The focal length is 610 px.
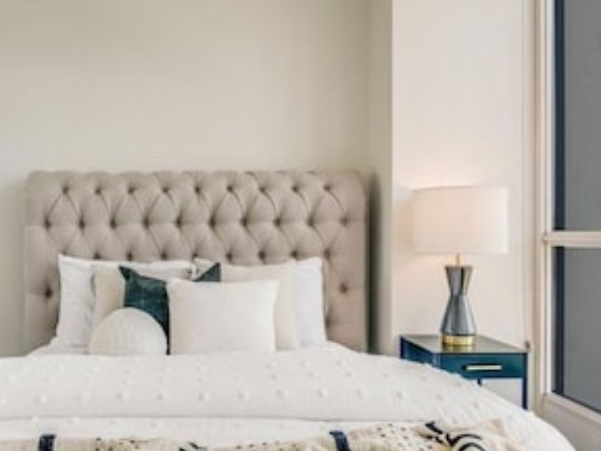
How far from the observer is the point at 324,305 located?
10.1 feet

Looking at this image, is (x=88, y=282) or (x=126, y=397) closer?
(x=126, y=397)

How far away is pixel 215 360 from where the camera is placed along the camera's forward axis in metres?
2.17

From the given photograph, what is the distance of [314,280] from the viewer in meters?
2.87

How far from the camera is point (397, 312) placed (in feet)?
9.93

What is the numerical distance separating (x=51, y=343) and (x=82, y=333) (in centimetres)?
22

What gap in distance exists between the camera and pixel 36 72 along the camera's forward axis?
9.98 ft

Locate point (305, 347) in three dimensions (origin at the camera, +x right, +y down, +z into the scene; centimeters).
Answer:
(1, 52, 265)

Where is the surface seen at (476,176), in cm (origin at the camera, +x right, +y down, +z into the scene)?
(80, -23, 309)

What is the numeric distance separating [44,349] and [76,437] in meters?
1.12

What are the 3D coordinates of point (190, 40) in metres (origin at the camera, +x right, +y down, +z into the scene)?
(-0.58, -0.96, 3.16)

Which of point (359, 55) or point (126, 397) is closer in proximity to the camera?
point (126, 397)

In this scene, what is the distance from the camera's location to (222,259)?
301 cm

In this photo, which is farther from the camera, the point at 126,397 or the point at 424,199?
the point at 424,199

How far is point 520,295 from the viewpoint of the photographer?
10.3 ft

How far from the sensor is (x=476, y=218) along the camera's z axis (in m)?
2.69

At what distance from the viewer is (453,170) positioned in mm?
3078

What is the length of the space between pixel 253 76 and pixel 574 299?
1.85 m

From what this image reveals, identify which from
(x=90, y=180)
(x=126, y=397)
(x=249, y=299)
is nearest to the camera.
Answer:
(x=126, y=397)

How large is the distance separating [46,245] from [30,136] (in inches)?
24.1

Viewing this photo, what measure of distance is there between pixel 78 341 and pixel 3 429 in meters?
1.00

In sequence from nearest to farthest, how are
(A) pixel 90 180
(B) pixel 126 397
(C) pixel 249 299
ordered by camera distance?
(B) pixel 126 397, (C) pixel 249 299, (A) pixel 90 180

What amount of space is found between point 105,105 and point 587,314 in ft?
8.14
